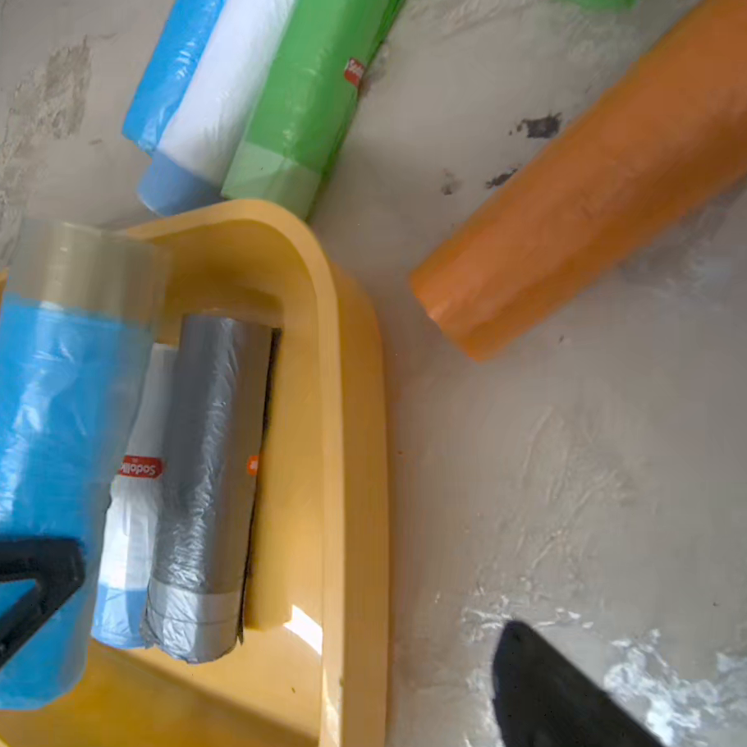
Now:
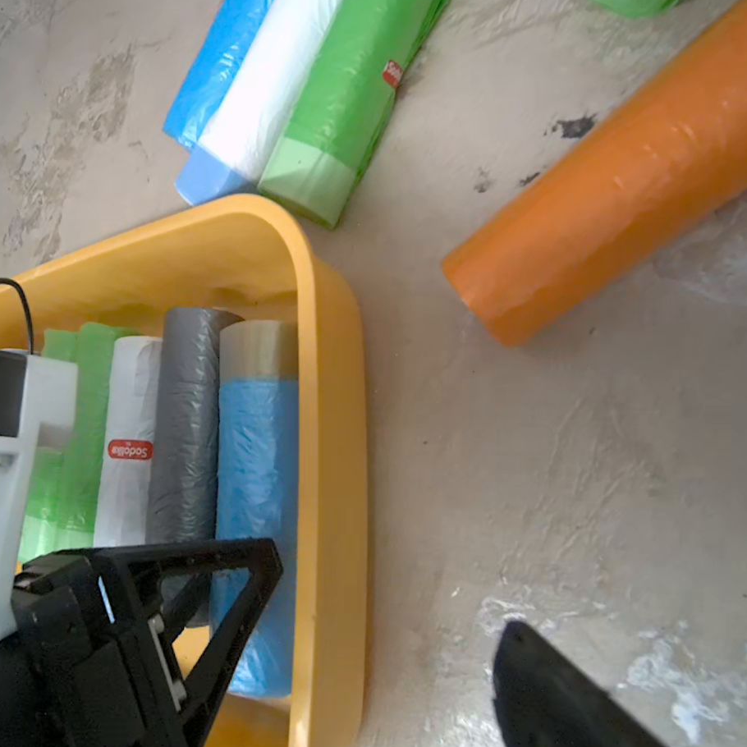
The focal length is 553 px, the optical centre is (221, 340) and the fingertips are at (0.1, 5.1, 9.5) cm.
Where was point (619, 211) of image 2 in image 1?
[584, 221]
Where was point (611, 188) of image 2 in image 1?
[576, 196]
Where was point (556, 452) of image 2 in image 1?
[528, 462]
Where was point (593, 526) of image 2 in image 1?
[567, 536]
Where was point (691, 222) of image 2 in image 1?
[657, 228]
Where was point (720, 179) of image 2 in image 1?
[684, 187]
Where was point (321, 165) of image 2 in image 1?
[284, 171]
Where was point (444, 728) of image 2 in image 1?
[427, 737]
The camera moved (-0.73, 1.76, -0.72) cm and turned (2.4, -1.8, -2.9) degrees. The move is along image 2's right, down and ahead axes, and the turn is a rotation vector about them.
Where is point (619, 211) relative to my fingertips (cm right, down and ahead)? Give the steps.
Same point in image 1: (584, 221)
Lens distortion: small
Without the rotation = (584, 221) rotated by (-2.4, 1.8, 2.9) degrees = (612, 262)
Disparity in y = 262 − 211 = 51 px
Pixels from centre = 262 − 340 = -78 px
Depth = (focal length × move down − pixels from centre × move ahead) ÷ disparity = (553 × 1.76 − (-78) × (-0.72)) ÷ 51 = (973.28 − 56.16) ÷ 51 = 917.12 ÷ 51 = 18.0 cm
Right of the camera ≈ 13.0 cm
Down from the camera ≈ -3.9 cm
From the fingertips = (right, down, depth) − fingertips = (13.0, -3.9, 18.0) − (0.1, 5.1, 9.5) = (12.9, -9.0, 8.5) cm
Between the fingers? no
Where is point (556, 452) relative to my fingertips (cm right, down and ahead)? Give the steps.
Same point in image 1: (528, 462)
Lens distortion: small
Without the rotation = (528, 462) rotated by (-2.4, 1.8, 2.9) degrees = (547, 505)
Disparity in y = 505 − 452 = 53 px
Pixels from centre = 505 − 340 = 165 px
Depth = (focal length × move down − pixels from centre × move ahead) ÷ disparity = (553 × 1.76 − 165 × (-0.72)) ÷ 53 = (973.28 − (-118.8)) ÷ 53 = 1092.08 ÷ 53 = 20.6 cm
Right of the camera ≈ 12.5 cm
Down from the camera ≈ 3.9 cm
From the fingertips = (right, down, depth) − fingertips = (12.5, 3.9, 20.6) − (0.1, 5.1, 9.5) = (12.4, -1.2, 11.1) cm
Between the fingers? no
